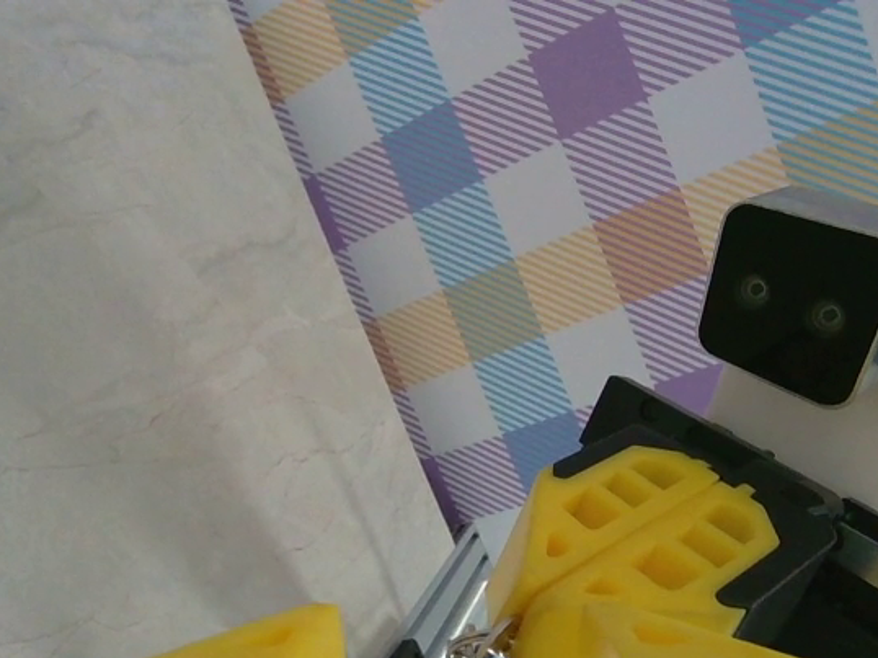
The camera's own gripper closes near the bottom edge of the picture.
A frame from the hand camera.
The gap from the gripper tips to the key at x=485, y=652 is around 2.5 cm.
